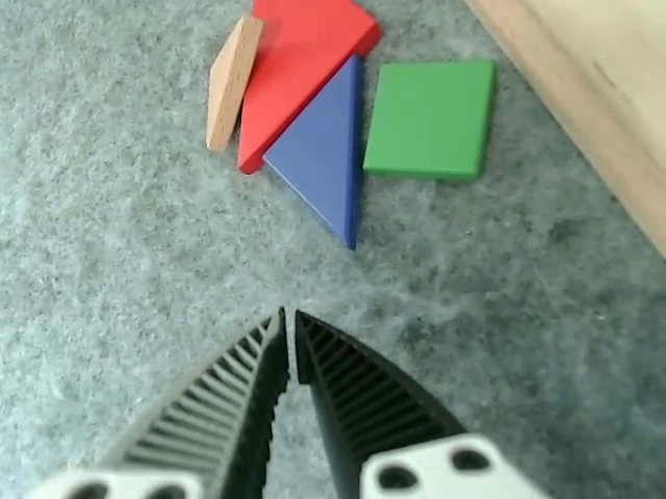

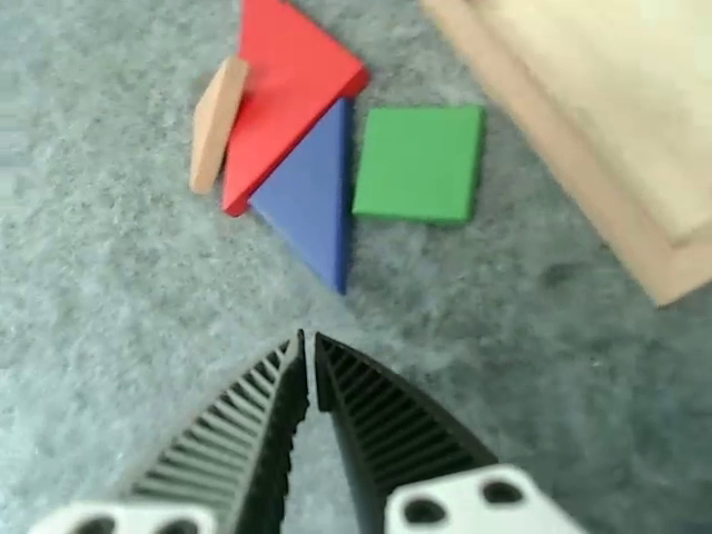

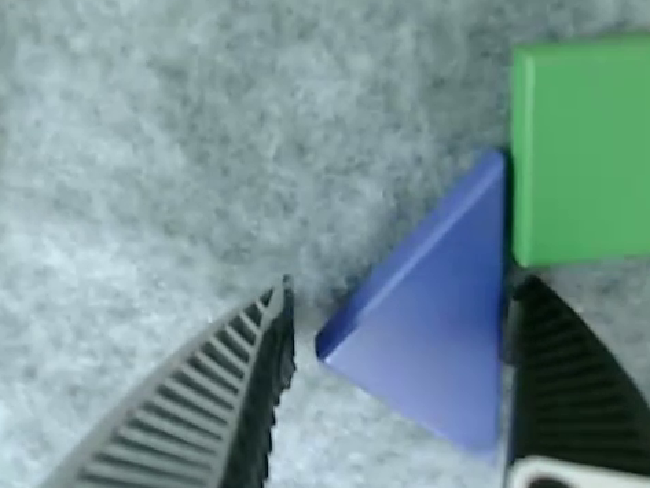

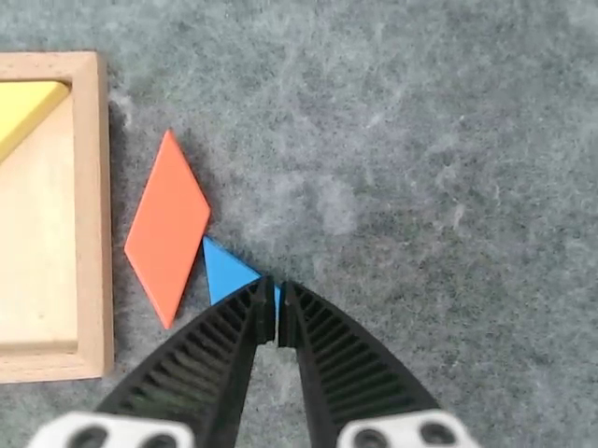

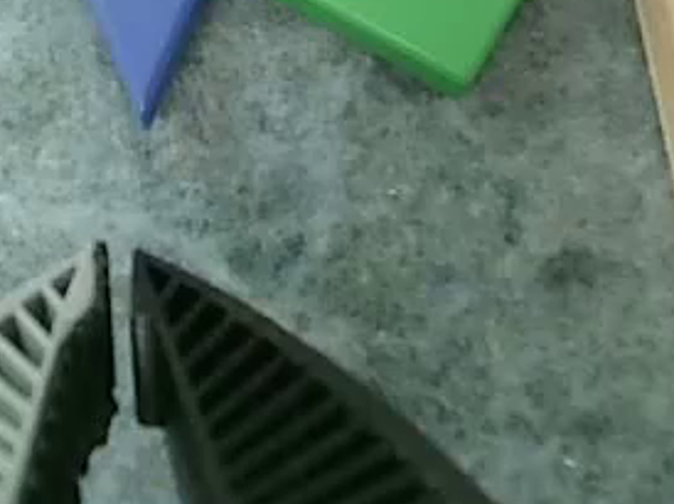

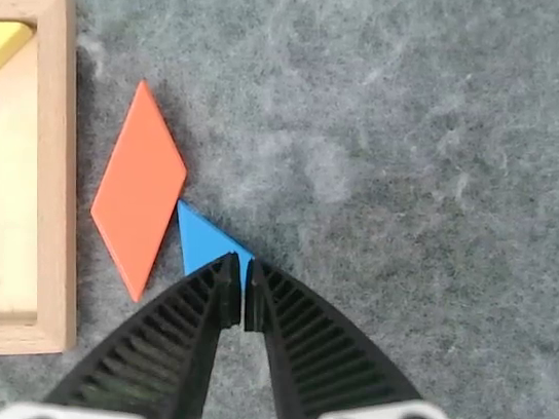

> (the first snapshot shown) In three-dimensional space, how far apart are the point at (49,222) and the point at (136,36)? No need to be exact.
About 90 millimetres
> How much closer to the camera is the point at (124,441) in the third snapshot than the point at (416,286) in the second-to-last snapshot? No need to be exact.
58 millimetres
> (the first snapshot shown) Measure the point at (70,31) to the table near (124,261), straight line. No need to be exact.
About 123 millimetres
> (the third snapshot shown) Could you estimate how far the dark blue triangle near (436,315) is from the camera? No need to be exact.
About 114 millimetres
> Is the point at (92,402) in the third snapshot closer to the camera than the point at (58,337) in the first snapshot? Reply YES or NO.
YES
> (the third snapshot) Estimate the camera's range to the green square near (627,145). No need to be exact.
About 98 millimetres
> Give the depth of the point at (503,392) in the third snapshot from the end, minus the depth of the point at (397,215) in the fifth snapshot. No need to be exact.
26 millimetres
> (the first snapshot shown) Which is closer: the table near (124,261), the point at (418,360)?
The point at (418,360)
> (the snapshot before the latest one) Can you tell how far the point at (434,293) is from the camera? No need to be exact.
About 146 millimetres
